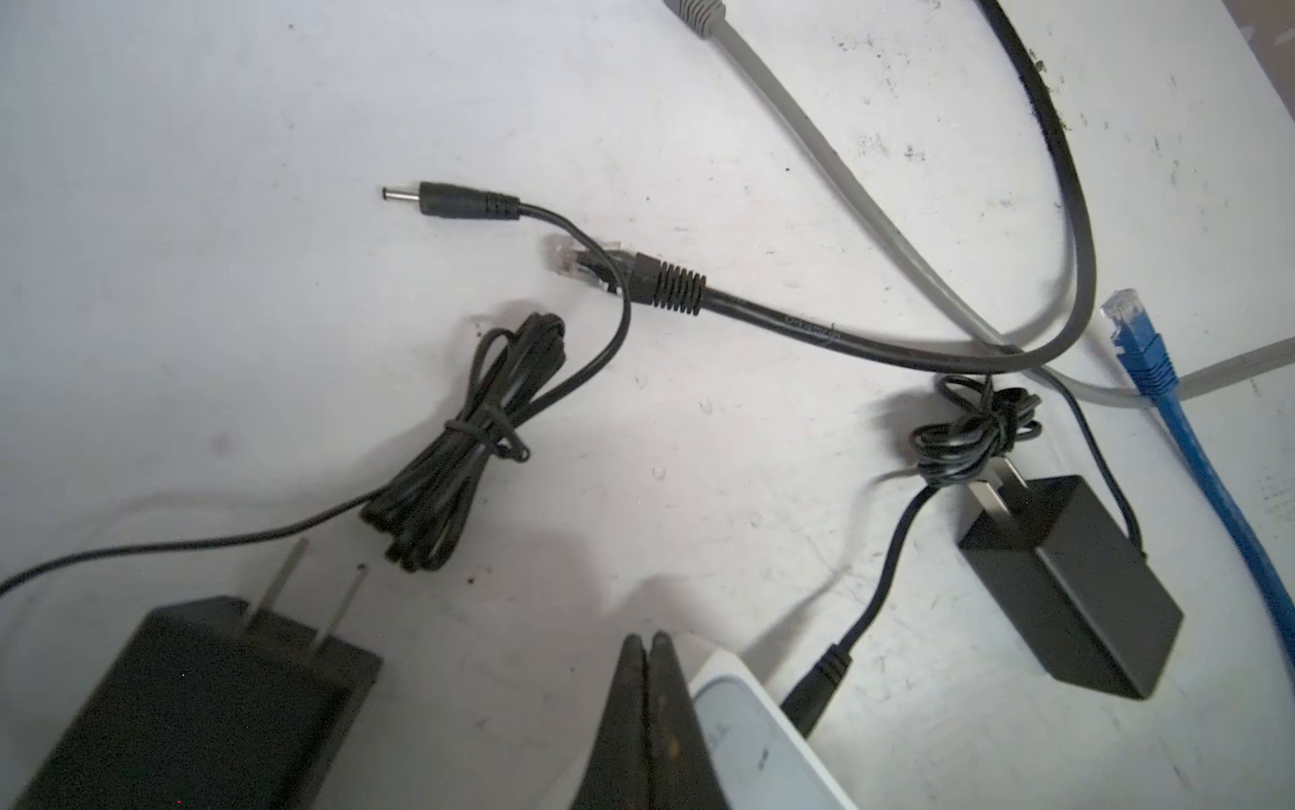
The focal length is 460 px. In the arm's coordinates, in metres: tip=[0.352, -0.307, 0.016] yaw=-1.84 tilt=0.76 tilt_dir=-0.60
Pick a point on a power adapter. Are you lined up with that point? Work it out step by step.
Power adapter: at (213, 721)
Going straight down, the gripper lands at: (616, 635)
Gap right in the image: about -0.070 m
Gap up in the image: about -0.002 m
Image right, in the arm's axes = (cos(yaw), sin(yaw)) = (cos(-1.84), sin(-1.84)) = (-0.266, -0.964)
Image up, in the arm's axes = (-sin(yaw), cos(yaw)) = (0.964, -0.266)
Move = gap right * image right + gap up * image up = -0.070 * (-0.266, -0.964) + (-0.002) * (0.964, -0.266) = (0.017, 0.068) m
Target = tip + move = (0.352, -0.307) + (0.017, 0.068) = (0.369, -0.239) m
Distance to move = sqrt(0.017^2 + 0.068^2) = 0.070 m
Lined up (within 0.02 m)? 0.070 >= 0.02, so no
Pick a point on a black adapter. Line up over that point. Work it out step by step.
Black adapter: at (1095, 614)
Going straight down, the gripper lands at: (616, 635)
Gap right in the image: about 0.131 m
Gap up in the image: about 0.000 m
Image right, in the arm's axes = (cos(yaw), sin(yaw)) = (cos(-1.84), sin(-1.84)) = (-0.266, -0.964)
Image up, in the arm's axes = (-sin(yaw), cos(yaw)) = (0.964, -0.266)
Move = gap right * image right + gap up * image up = 0.131 * (-0.266, -0.964) + 0.000 * (0.964, -0.266) = (-0.035, -0.126) m
Target = tip + move = (0.352, -0.307) + (-0.035, -0.126) = (0.317, -0.433) m
Distance to move = sqrt((-0.035)^2 + (-0.126)^2) = 0.131 m
Lined up to begin with (within 0.02 m)? 0.131 >= 0.02, so no
